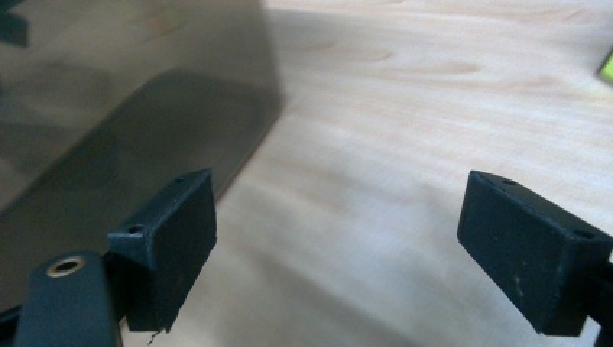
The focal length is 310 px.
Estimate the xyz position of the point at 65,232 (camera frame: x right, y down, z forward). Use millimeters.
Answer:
(-126, 30, 163)

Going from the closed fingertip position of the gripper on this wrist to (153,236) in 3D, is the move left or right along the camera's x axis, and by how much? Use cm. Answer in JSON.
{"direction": "left", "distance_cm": 4.0}

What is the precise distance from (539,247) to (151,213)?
0.087 metres

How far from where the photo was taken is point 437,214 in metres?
0.127

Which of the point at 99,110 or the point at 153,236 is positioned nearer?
the point at 153,236

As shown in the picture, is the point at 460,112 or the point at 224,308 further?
the point at 460,112

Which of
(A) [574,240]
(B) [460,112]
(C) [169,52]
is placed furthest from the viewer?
(C) [169,52]

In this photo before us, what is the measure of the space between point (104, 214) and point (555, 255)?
0.187 m

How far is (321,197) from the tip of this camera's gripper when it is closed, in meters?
0.031

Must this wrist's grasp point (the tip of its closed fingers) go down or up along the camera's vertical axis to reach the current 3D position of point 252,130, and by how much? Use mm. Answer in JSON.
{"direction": "up", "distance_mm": 33}

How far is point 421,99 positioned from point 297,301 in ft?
0.390

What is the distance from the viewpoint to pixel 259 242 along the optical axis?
13.7 cm

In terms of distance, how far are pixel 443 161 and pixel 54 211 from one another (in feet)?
0.679

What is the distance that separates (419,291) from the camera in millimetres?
112

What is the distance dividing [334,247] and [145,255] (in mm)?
80

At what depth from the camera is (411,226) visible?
0.126 metres

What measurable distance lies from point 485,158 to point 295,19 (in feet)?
0.577

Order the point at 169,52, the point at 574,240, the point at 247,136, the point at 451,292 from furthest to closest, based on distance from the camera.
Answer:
the point at 169,52, the point at 247,136, the point at 451,292, the point at 574,240

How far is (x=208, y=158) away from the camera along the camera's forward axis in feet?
0.568

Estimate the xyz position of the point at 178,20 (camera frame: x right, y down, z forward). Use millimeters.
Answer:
(-116, -141, 286)

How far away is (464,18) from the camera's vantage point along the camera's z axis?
0.199 meters

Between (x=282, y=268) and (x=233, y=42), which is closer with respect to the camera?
(x=282, y=268)

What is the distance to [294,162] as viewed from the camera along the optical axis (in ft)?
0.520

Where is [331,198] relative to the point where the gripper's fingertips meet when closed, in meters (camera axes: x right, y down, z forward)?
(0.003, 0.003, 0.029)

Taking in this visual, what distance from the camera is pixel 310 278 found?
123mm

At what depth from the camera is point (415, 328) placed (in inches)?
4.15

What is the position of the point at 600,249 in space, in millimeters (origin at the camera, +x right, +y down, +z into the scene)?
(57, 15, 61)
